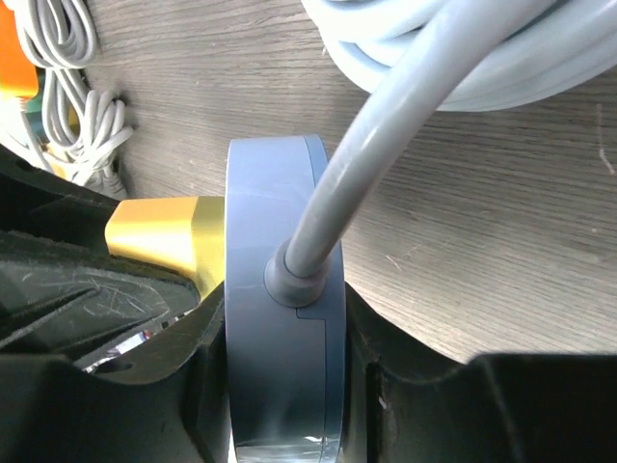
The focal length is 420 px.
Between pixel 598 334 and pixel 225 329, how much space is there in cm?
12.7

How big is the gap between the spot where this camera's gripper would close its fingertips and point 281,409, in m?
0.055

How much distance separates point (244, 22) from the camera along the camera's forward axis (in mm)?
200

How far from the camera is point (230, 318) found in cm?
9.7

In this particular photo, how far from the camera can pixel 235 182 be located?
0.361 feet

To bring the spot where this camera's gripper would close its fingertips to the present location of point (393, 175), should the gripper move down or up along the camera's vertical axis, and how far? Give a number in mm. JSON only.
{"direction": "up", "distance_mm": 43}

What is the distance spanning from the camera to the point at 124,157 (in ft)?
1.272

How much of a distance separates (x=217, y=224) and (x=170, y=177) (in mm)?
205

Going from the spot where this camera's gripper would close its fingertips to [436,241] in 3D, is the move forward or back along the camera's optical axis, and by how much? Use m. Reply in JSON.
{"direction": "forward", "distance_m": 0.027}

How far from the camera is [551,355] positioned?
0.114 ft

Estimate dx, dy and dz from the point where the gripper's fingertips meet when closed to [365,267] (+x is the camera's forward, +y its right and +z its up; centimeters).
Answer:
(6.4, 3.7, 0.1)

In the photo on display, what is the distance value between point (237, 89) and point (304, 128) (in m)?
0.051

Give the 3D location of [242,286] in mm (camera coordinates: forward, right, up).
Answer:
(99, -16, -13)

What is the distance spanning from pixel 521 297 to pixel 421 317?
5.1 cm

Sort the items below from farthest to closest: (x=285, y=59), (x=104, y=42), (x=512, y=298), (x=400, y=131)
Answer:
(x=104, y=42), (x=285, y=59), (x=512, y=298), (x=400, y=131)

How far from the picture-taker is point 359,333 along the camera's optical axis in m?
0.094

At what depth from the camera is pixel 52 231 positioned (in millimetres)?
171

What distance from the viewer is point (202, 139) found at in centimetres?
27.3

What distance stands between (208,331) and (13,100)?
396 millimetres

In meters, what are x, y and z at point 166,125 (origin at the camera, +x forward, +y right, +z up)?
(0.303, -0.104, 0.077)

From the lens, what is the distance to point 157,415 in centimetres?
5.5

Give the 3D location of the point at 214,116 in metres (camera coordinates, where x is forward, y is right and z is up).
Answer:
(0.253, -0.057, 0.070)

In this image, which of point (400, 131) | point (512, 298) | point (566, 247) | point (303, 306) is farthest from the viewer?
point (512, 298)

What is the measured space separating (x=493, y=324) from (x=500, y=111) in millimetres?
86

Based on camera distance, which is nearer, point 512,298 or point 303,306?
point 303,306

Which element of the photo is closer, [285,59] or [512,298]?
[512,298]

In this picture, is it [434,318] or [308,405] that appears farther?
[434,318]
